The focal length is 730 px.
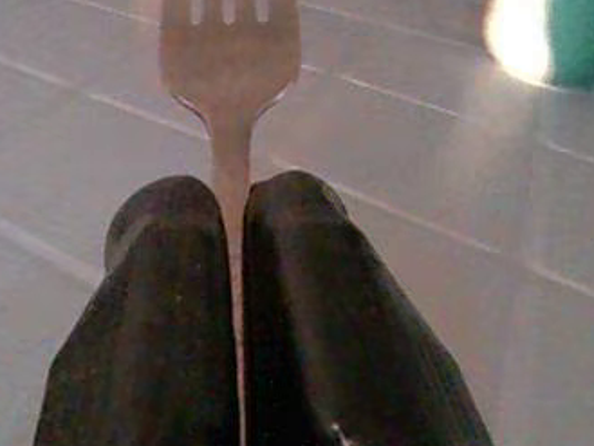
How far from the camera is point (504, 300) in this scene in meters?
0.256

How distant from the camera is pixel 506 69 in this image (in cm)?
42.9

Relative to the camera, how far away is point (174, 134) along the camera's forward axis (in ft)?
1.044

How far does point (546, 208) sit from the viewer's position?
311mm

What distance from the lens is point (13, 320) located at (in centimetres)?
21.1

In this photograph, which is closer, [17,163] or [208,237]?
[208,237]

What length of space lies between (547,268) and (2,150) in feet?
0.703

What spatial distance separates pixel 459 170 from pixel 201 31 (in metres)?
0.221

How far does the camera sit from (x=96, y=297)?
73 mm

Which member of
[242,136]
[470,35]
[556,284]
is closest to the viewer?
[242,136]

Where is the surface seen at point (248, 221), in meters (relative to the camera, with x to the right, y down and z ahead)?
(-0.006, 0.000, 0.089)

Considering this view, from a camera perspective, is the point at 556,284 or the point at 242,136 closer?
the point at 242,136

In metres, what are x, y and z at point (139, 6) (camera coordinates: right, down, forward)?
(-0.100, -0.140, 0.455)

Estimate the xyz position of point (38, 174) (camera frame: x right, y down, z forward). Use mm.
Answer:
(-102, -19, 278)

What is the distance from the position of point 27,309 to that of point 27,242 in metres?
0.034

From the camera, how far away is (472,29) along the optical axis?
0.486 metres

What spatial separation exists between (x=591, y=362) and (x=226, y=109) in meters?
0.167

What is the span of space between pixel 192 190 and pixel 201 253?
0.017m

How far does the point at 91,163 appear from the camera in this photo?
0.291 m

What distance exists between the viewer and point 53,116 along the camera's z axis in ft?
1.047

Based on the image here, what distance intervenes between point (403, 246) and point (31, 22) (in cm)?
27.1

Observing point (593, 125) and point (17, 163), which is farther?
point (593, 125)

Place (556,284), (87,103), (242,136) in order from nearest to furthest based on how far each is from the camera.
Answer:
(242,136), (556,284), (87,103)
